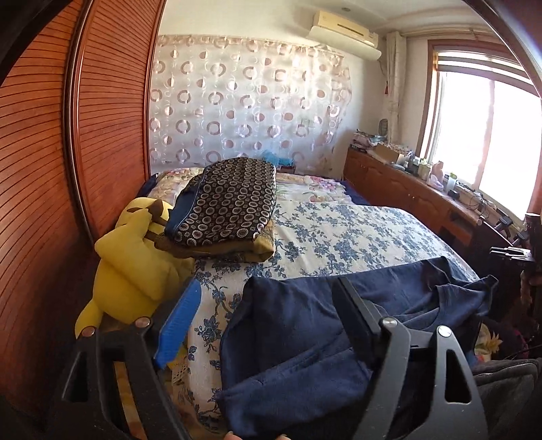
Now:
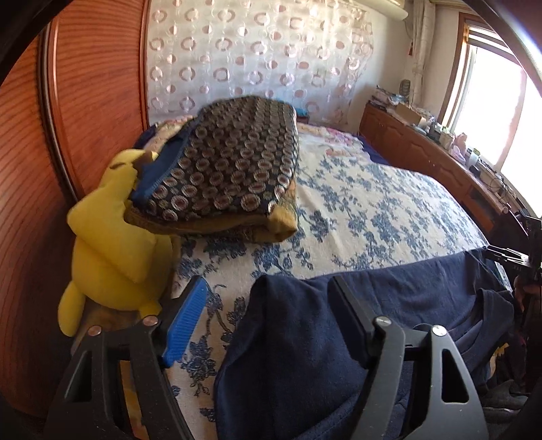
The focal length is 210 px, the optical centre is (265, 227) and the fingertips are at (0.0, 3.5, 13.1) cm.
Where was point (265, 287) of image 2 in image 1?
[252, 283]
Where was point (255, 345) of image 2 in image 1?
[247, 317]
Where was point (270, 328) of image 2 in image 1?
[256, 307]
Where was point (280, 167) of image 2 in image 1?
[261, 212]
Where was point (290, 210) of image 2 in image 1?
[268, 239]
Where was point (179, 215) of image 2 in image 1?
[197, 241]
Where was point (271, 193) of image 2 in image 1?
[255, 227]
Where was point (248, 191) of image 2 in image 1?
[240, 226]
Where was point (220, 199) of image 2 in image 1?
[223, 231]
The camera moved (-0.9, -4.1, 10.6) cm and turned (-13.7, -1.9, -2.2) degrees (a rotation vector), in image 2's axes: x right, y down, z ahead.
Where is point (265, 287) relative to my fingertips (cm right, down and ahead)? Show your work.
Same point in image 1: (252, 283)
Lens distortion: small
With the camera's turn undone = (252, 283) rotated by (13.7, 1.9, 2.2) degrees = (258, 231)
Shift in y = 231 - 287 = -56 px
Pixels from centre = 231 - 227 = 4 px
Depth = (focal length * move down - pixels from centre * move ahead) / shift = (210 * (-4.1) - 4 * 10.6) / (-56) = (-861 - 42.4) / (-56) = -903.4 / (-56) = 16.1 cm
Right of the camera = (x - centre x) * depth / focal length = (265 - 265) * 16.1 / 210 = 0.0 cm
Down from the camera = (y - centre y) * depth / focal length = (287 - 227) * 16.1 / 210 = 4.6 cm
Offset = (right, down, depth) - fingertips = (0.0, 4.6, 16.1) - (0.0, 3.5, 13.1) = (0.0, 1.1, 3.0) cm
Would closing now pinch that exact spot? no
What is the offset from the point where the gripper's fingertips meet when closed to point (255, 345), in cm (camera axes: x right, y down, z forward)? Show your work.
Same point in image 1: (247, 317)
Lens distortion: large, but it mostly cancels out here
With the camera's turn undone = (247, 317) rotated by (13.7, 1.9, 2.2) degrees = (253, 261)
Shift in y = 261 - 345 = -84 px
Pixels from centre = 261 - 227 = 34 px
Depth = (focal length * move down - pixels from centre * move ahead) / shift = (210 * (-4.1) - 34 * 10.6) / (-84) = (-861 - 360.4) / (-84) = -1221.4 / (-84) = 14.5 cm
Right of the camera ≈ -0.8 cm
Down from the camera ≈ 9.2 cm
Offset = (right, down, depth) - fingertips = (-0.8, 9.2, 14.5) - (0.0, 3.5, 13.1) = (-0.8, 5.7, 1.4) cm
Would closing now pinch that exact spot? no
